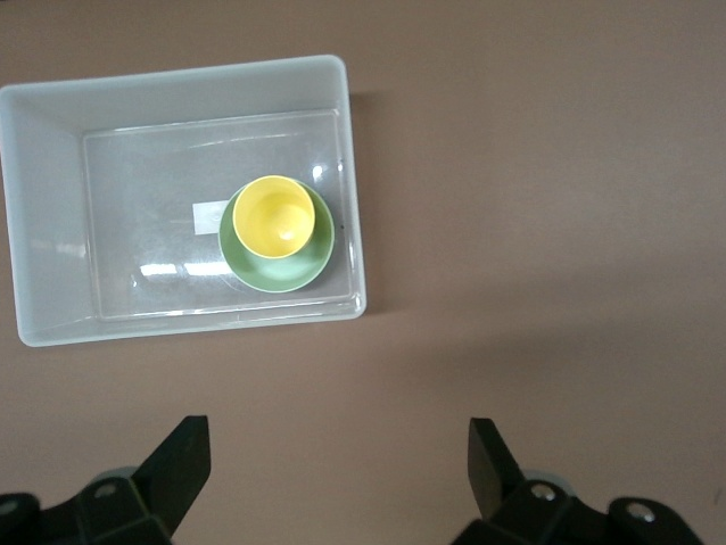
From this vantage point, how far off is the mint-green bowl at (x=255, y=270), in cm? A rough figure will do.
I'd say 49 centimeters.
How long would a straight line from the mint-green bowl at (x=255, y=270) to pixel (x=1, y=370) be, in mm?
I'd say 316 millimeters.
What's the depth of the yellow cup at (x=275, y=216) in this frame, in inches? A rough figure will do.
Approximately 17 inches.
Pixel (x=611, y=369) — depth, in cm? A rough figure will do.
It's roughly 50 centimeters from the lens.
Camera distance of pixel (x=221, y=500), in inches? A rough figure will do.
It's roughly 20 inches from the lens.
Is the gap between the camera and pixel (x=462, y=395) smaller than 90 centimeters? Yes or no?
Yes.
